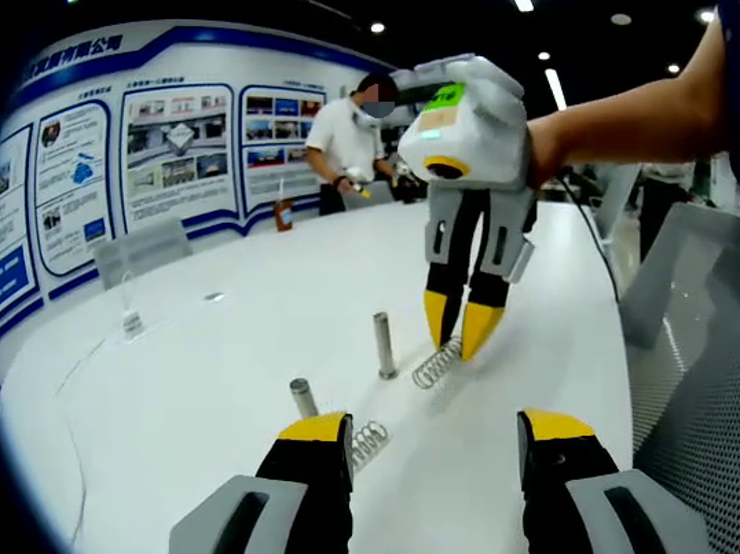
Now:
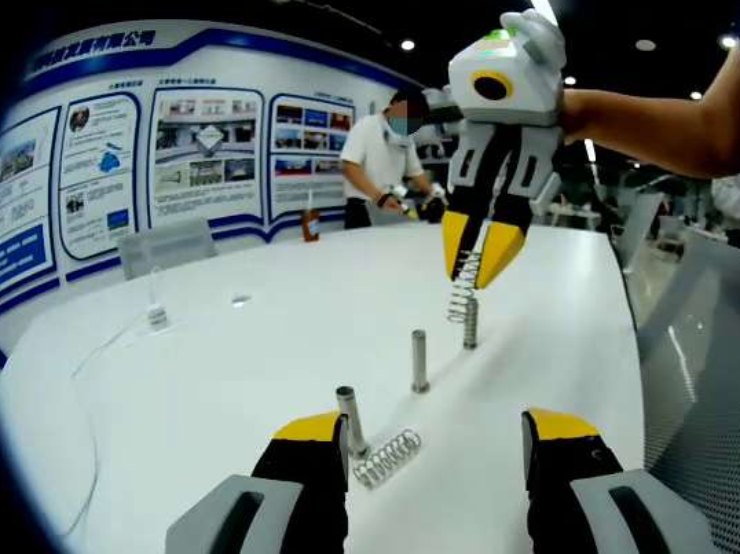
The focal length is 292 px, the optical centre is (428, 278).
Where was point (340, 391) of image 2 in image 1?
[294, 384]
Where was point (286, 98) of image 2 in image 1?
[256, 89]
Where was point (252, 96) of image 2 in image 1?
[221, 91]
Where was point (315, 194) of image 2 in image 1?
[287, 183]
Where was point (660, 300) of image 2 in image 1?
[642, 270]
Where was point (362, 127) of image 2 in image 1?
[329, 113]
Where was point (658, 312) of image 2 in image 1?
[640, 282]
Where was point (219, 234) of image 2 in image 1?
[194, 233]
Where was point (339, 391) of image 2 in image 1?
[292, 384]
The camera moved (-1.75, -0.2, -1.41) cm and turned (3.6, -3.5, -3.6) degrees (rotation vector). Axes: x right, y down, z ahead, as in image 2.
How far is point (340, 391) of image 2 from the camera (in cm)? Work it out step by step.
Same point in image 1: (294, 384)
Lens distortion: too large to triangulate
Depth by eye ≈ 15.9 cm
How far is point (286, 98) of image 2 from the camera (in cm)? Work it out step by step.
Same point in image 1: (256, 89)
Lens distortion: too large to triangulate
Depth by eye ≈ 189.1 cm
